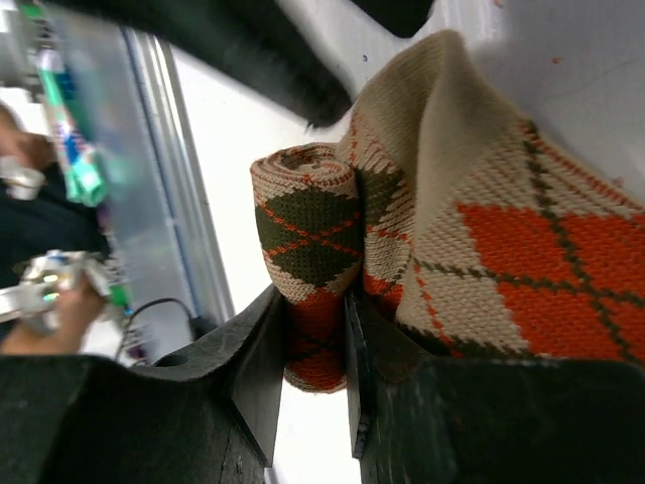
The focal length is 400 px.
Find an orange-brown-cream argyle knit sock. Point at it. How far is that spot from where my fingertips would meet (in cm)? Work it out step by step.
Where the fingertips would meet: pixel (316, 289), depth ≈ 14.9 cm
Orange-brown-cream argyle knit sock: pixel (500, 249), depth ≈ 8.4 cm
Ahead = object depth - fingertip depth = 8.4 - 14.9 = -6.5 cm
Right of the fingertips ≈ 4.2 cm
Down from the fingertips ≈ -1.6 cm
Straight-line distance = √(ahead² + right² + down²) = √((-6.5)² + 4.2² + (-1.6)²) = 7.9 cm
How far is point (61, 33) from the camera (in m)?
0.573
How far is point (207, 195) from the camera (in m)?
0.264
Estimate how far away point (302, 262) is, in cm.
11.8
